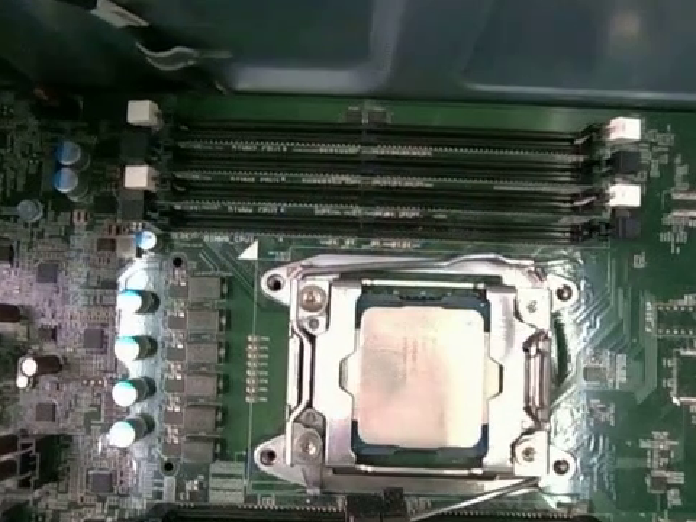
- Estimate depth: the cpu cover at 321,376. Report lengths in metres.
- 0.178 m
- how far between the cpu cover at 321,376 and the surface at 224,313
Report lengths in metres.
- 0.037 m
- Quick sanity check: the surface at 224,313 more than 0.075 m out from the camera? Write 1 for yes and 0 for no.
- 1
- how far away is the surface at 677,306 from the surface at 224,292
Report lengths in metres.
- 0.149 m
